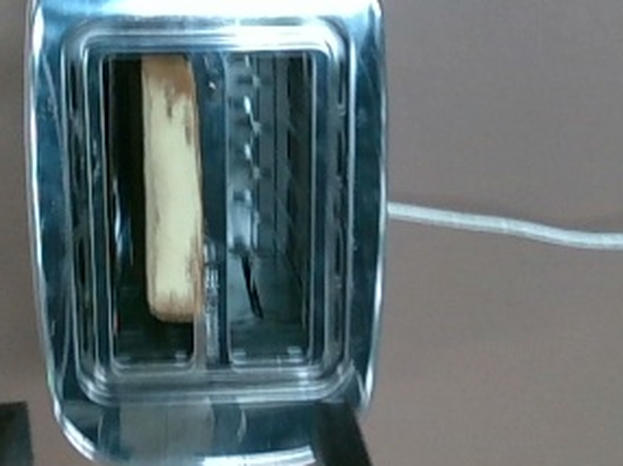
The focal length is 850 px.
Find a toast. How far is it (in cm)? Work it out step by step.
Location: (170, 184)
Endpoints: (168, 55), (176, 320)
Size in the image = sqrt((176 - 168)**2 + (320 - 55)**2) = 265 px
Actual size ~ 11.2 cm
Distance = focal length * actual size / size in the image = 850 * 11.2 / 265 = 35.9 cm
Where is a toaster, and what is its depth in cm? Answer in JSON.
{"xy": [188, 430], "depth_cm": 37.7}
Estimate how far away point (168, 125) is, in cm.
34.3
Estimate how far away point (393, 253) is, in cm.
55.8
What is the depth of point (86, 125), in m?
0.357
